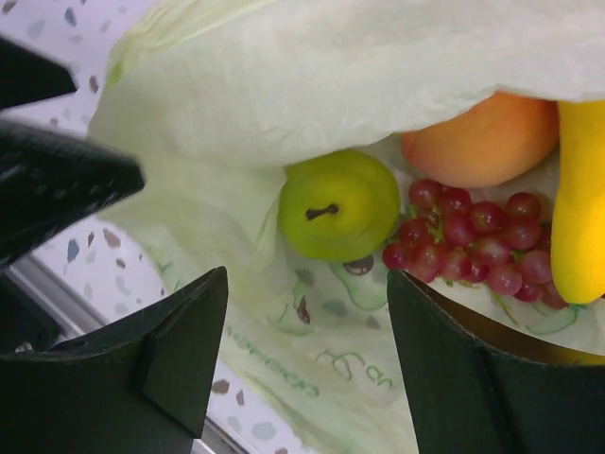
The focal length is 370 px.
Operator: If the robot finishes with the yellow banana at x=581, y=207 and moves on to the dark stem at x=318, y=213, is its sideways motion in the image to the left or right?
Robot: left
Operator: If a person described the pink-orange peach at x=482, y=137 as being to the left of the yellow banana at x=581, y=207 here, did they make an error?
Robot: no
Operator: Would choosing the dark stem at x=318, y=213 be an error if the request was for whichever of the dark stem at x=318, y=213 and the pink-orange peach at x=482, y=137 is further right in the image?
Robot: yes
